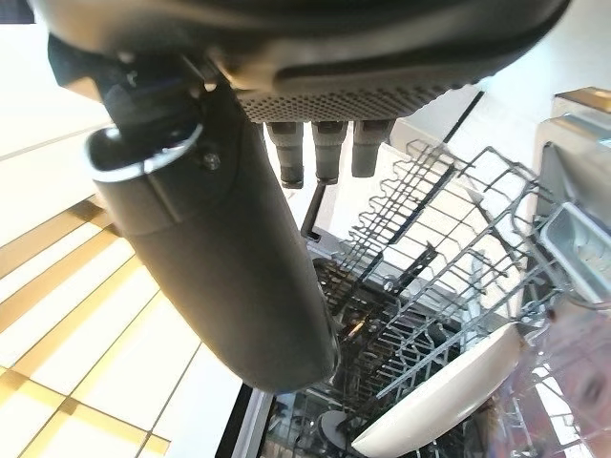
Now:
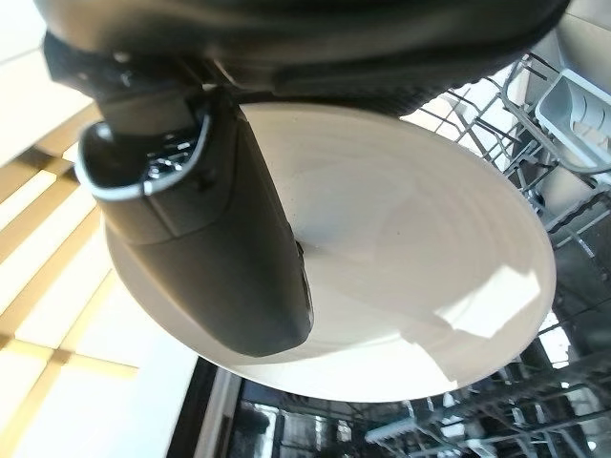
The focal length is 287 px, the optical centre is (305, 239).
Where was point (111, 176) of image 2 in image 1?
on the gripper
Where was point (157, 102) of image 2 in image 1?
on the gripper
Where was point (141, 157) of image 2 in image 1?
on the gripper
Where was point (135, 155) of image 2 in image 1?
on the gripper
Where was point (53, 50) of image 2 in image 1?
on the gripper
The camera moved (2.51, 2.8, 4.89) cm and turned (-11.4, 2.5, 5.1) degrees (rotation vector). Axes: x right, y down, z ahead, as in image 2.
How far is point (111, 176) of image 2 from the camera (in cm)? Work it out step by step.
Match in image 1: it moves with the camera, so can't triangulate
Estimated depth ≈ 5.0 cm
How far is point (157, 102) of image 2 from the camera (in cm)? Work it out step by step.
Match in image 1: it moves with the camera, so can't triangulate
Estimated depth ≈ 4.7 cm
